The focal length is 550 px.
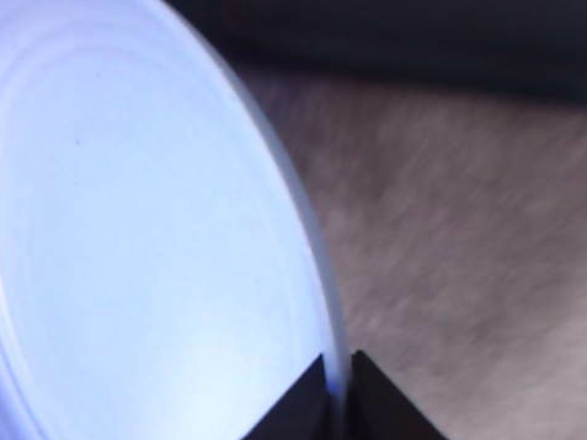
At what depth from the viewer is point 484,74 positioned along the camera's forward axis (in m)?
0.210

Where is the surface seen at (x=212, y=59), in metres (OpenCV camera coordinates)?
(-0.015, -0.029, 0.103)

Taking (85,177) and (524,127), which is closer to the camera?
(85,177)

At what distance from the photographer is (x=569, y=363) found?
193 millimetres

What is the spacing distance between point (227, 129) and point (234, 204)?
1.8cm

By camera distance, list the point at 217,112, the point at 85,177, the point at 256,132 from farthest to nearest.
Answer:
the point at 85,177, the point at 217,112, the point at 256,132

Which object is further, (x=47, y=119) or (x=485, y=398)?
(x=485, y=398)

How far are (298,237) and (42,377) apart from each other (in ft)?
0.517

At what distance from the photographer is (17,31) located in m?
0.165

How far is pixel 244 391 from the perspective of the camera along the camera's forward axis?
14.8cm

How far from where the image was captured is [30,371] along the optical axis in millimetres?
217

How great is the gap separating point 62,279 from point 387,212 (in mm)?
124

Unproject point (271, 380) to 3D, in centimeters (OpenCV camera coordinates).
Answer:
(-0.6, 4.1, 14.1)

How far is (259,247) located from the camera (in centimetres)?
13.7

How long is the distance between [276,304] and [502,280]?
0.357ft

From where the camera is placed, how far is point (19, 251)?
0.678 ft

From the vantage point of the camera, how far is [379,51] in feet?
0.756

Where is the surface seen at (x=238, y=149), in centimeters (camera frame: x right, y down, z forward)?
(-1.3, -1.7, 13.2)

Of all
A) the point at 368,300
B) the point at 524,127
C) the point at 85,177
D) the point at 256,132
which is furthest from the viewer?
the point at 368,300

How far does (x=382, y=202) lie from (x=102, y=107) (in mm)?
116

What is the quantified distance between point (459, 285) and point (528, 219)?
0.036m

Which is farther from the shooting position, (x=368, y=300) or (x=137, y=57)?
(x=368, y=300)

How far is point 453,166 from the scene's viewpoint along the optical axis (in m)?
0.217
